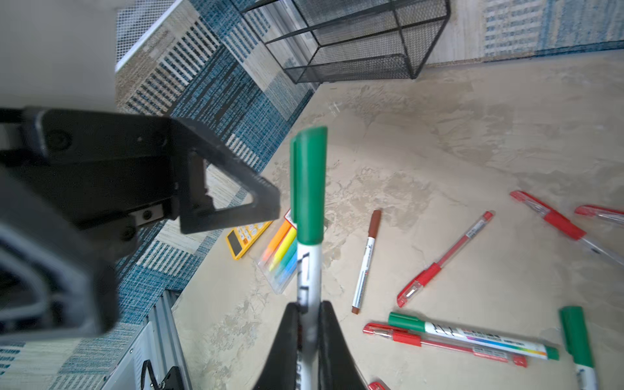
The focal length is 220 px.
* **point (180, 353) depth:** 17.9 in
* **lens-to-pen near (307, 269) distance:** 3.8 in
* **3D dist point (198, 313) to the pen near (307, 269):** 19.8 in
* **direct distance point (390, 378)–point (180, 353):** 17.0 in
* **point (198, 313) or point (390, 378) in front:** Point (390, 378)
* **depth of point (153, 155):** 5.1 in
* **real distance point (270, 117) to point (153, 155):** 22.5 in
